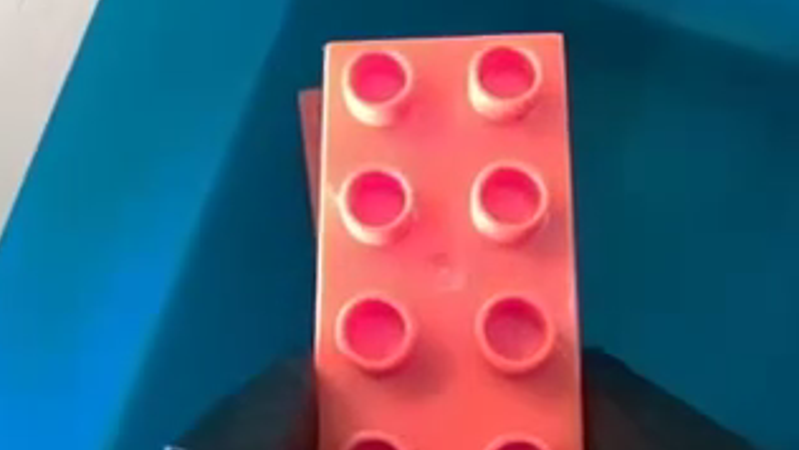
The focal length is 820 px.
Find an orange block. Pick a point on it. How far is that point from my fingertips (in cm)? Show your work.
Where the fingertips would meet: at (442, 393), depth ≈ 11.0 cm
Orange block: at (448, 332), depth ≈ 9.8 cm
Ahead = object depth - fingertip depth = 9.8 - 11.0 = -1.2 cm
Right of the fingertips ≈ 0.0 cm
Down from the fingertips ≈ -0.9 cm
Total distance = √(ahead² + right² + down²) = √((-1.2)² + 0.0² + (-0.9)²) = 1.5 cm
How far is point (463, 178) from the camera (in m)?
0.103
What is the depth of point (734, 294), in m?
0.195
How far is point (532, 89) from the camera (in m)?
0.101
